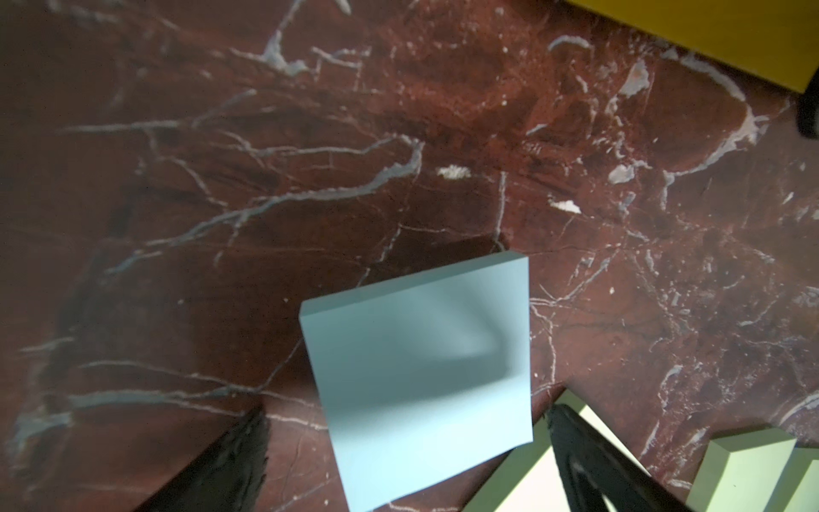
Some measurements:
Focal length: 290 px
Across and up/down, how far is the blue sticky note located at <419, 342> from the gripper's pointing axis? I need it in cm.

You'd move 0.3 cm right and 2.4 cm up.

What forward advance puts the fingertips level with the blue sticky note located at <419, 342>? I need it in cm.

0.8 cm forward.

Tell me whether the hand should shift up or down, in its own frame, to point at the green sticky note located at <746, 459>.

Move down.

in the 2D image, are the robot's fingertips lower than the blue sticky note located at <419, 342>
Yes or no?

Yes.

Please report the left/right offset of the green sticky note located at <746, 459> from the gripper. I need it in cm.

Approximately 21.9 cm right.

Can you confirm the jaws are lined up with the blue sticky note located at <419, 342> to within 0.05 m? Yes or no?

Yes.

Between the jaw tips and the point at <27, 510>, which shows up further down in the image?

The point at <27, 510> is further down in the image.

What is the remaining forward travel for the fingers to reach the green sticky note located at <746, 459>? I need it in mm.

Approx. 47 mm.

